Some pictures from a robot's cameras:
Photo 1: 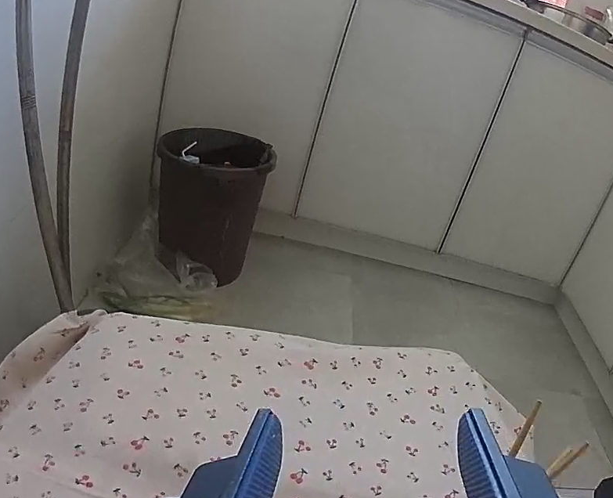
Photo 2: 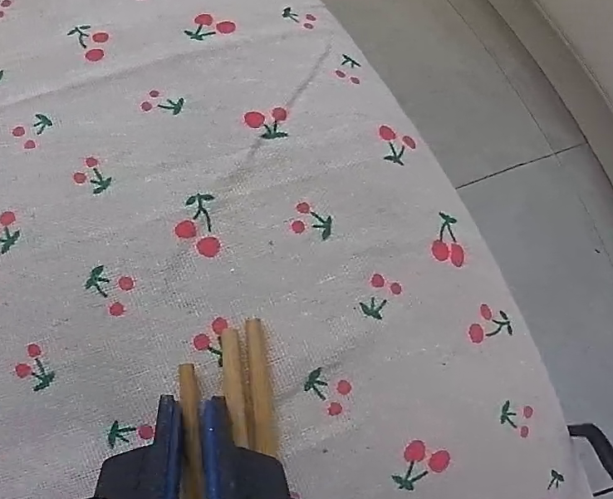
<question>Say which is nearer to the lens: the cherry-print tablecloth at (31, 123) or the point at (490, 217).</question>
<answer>the cherry-print tablecloth at (31, 123)</answer>
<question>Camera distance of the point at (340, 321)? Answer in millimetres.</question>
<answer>approx. 141 mm</answer>
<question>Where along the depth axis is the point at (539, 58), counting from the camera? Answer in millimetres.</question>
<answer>approx. 622 mm</answer>
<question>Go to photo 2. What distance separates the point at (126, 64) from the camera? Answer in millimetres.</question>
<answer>approx. 154 mm</answer>
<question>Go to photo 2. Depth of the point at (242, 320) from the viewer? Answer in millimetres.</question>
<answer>approx. 134 mm</answer>
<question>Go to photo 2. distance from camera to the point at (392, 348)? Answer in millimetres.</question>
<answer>approx. 143 mm</answer>
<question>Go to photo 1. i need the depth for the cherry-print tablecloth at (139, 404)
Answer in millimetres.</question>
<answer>approx. 451 mm</answer>
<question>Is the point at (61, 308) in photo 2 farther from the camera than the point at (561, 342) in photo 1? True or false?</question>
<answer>false</answer>
